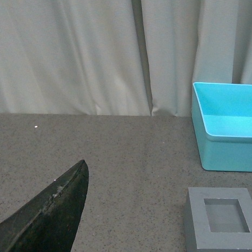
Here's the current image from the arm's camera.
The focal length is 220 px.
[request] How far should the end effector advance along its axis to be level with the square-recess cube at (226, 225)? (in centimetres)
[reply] 10.3 cm
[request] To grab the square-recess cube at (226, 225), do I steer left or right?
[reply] Right
